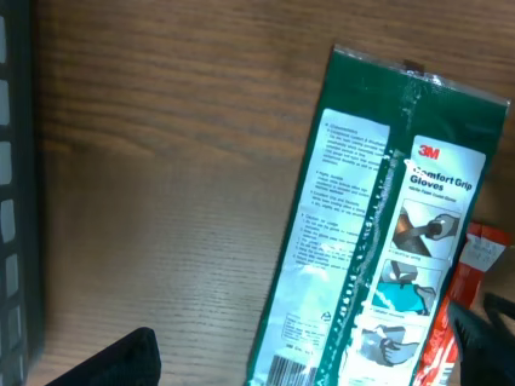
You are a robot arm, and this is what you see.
**Tap the red stick packet at (486, 237) on its side farthest from the mint-green packet at (405, 131). Does it scoot right or left as the camera sees it?**
left

**After rotating the frame by 180°, which direction from the red stick packet at (486, 237), right or left, would you look to find the mint-green packet at (405, 131)?**
right

